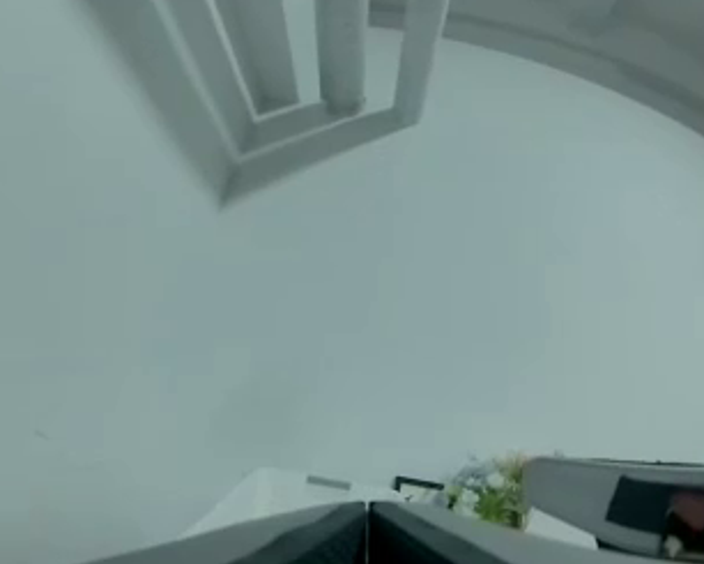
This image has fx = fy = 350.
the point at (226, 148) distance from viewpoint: 1.004 m.
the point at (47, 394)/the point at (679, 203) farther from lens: The point at (679, 203).
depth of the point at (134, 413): 0.715 m.
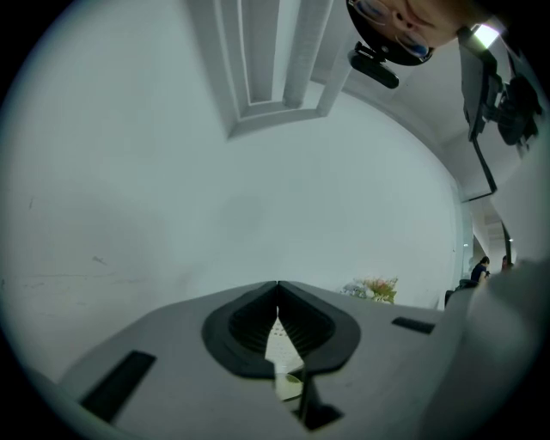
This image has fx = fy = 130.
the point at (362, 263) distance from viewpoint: 0.574 m.
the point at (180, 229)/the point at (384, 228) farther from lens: The point at (384, 228).
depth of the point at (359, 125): 0.754 m.
